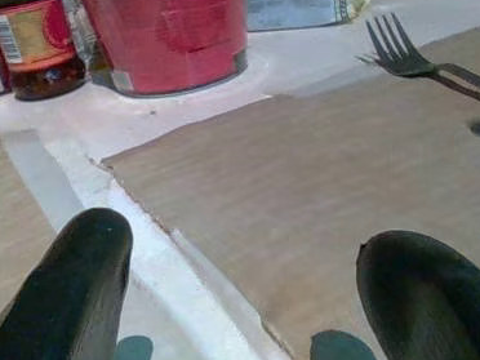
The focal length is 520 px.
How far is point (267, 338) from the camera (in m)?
0.151
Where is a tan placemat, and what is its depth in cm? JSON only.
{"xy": [363, 169], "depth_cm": 22.5}
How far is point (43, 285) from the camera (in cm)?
7.6
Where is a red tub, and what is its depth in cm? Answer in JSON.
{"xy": [164, 16], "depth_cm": 33.3}
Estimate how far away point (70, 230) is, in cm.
9.6
